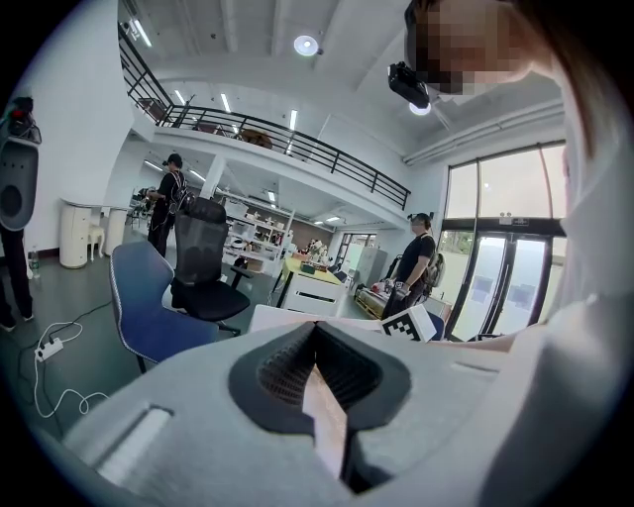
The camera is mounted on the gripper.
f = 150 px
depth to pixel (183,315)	0.69 meters
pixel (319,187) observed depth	3.39 meters
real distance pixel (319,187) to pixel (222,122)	3.40 meters
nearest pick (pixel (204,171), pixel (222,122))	pixel (222,122)
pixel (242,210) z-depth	3.23 meters
